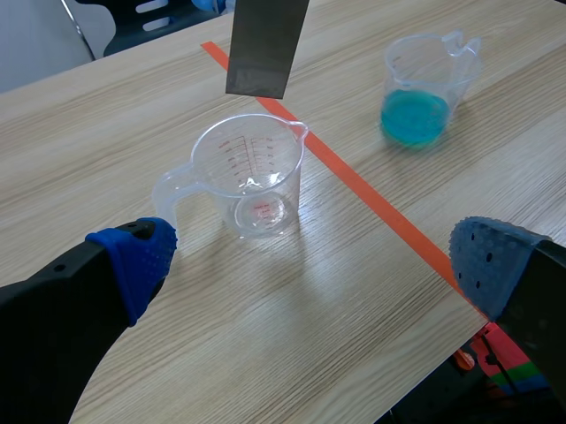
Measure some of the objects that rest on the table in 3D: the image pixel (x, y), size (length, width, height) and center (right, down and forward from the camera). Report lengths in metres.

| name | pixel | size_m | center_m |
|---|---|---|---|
| clear plastic measuring cup | [249, 164] | [0.122, 0.085, 0.086] | [-0.043, -0.025, 0.321] |

